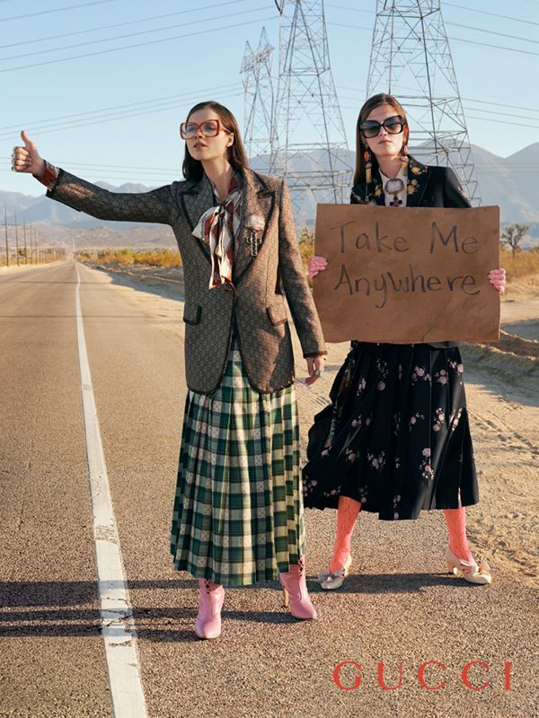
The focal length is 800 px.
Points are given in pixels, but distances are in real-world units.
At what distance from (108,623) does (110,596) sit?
25cm

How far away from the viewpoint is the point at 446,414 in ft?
11.3

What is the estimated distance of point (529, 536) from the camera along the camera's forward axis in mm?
4191

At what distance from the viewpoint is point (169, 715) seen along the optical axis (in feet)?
8.27

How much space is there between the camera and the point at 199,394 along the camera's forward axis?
3.13 metres

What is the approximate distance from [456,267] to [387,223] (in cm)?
36

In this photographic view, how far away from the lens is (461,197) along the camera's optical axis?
3514mm

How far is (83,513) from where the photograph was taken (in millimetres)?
4590

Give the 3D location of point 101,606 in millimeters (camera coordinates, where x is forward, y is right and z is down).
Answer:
(3338, -706, 1037)

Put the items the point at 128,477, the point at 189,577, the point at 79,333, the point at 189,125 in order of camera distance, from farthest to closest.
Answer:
the point at 79,333, the point at 128,477, the point at 189,577, the point at 189,125

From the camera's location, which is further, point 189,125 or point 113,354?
point 113,354

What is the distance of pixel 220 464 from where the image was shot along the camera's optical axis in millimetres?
3031

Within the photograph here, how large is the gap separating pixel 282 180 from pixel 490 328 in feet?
3.69

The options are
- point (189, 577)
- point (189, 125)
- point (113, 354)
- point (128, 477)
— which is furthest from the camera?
point (113, 354)

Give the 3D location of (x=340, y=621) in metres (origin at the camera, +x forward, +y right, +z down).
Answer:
(3.24, 0.29, 1.07)

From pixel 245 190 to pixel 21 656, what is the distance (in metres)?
1.93

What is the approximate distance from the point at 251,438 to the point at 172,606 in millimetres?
864

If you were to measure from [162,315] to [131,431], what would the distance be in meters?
12.4

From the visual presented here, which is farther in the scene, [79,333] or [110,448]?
[79,333]

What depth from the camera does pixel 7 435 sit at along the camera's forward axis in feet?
21.8

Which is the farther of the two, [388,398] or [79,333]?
[79,333]

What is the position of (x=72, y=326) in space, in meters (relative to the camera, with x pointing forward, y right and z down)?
(16.20, -4.01, -0.67)

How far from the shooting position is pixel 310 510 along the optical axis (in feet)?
15.3
